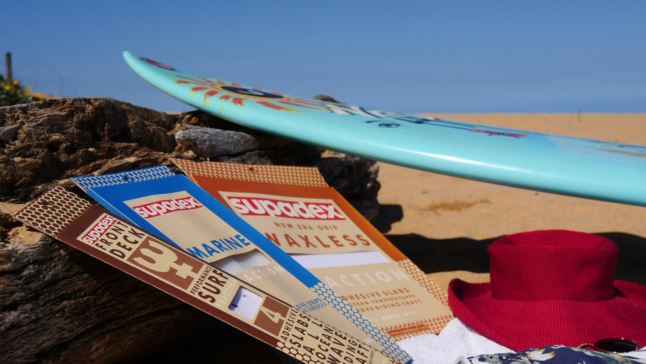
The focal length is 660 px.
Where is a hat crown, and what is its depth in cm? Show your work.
Position in the image: (552, 266)
Endpoints: (491, 266), (614, 266)
Size in the image = 614 − 491 = 123 px
Physical size ≈ 16.8 cm
Depth = focal length × physical size / size in the image = 660 × 16.8 / 123 = 90.1 cm
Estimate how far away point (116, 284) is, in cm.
79.1
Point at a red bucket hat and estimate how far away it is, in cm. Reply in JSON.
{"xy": [558, 295], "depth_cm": 89.3}
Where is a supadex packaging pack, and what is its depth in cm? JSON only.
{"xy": [204, 285], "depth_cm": 74.5}
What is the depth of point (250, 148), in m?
1.167
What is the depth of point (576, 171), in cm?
99.2
